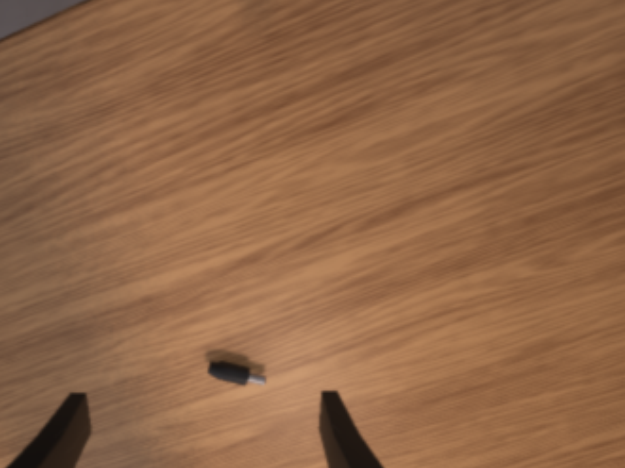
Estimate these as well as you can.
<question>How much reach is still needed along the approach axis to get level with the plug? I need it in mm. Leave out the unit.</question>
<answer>109</answer>
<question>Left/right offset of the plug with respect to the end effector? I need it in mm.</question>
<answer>6 right</answer>
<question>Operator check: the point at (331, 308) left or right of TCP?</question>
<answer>right</answer>
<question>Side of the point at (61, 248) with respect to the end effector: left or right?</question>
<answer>left</answer>
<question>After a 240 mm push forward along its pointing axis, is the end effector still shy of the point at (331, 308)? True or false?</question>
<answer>False.</answer>
